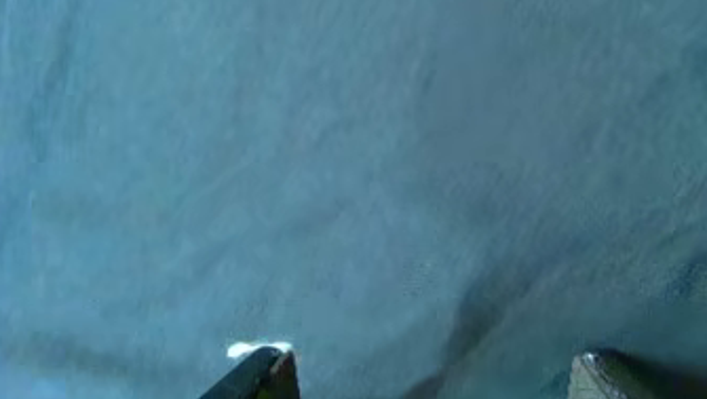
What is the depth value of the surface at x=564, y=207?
It's roughly 11.2 cm from the lens.
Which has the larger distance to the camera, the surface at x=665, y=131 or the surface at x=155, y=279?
The surface at x=155, y=279 is further.
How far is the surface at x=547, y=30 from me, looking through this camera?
About 11.0 cm from the camera.
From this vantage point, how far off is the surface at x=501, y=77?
The surface at x=501, y=77 sits about 11.8 cm away.
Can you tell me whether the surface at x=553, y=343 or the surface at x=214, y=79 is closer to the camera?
Closer: the surface at x=553, y=343
